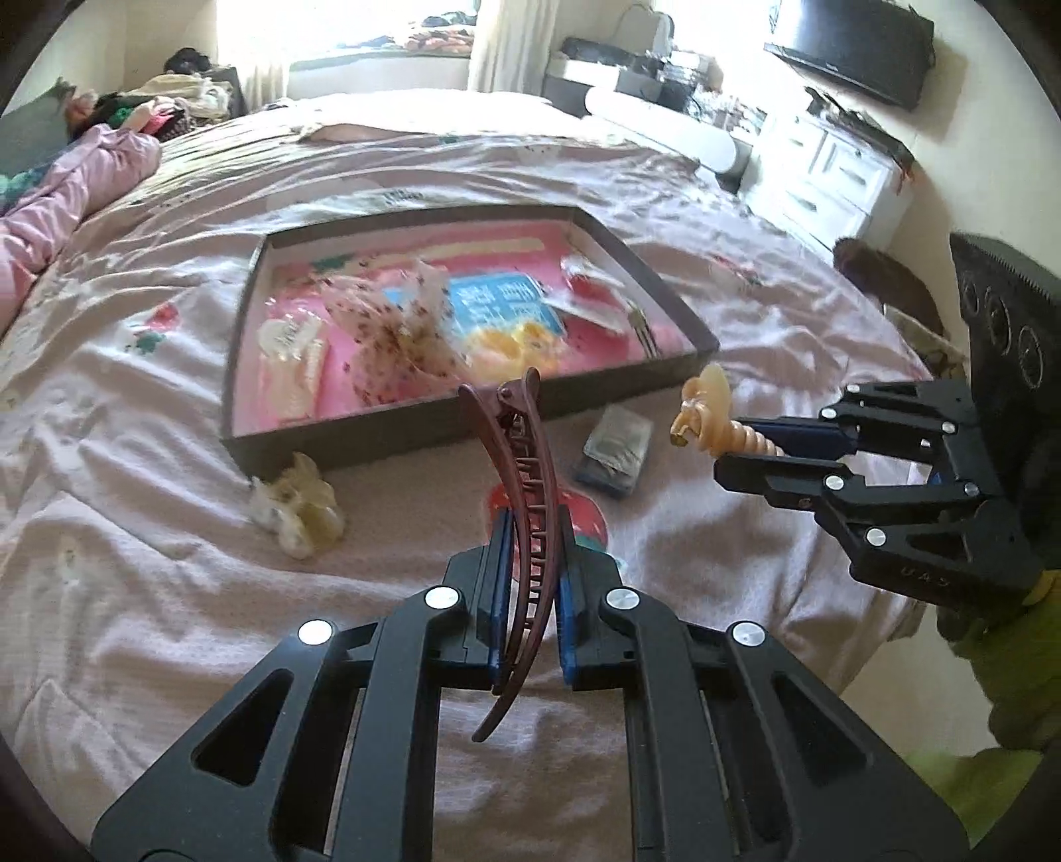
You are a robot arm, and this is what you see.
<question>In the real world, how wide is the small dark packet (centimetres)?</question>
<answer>3.2</answer>
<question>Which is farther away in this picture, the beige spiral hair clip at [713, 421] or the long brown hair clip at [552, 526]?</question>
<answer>beige spiral hair clip</answer>
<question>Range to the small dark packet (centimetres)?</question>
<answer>20.3</answer>
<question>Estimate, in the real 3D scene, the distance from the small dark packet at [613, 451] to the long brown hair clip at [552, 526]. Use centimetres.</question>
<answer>11.6</answer>
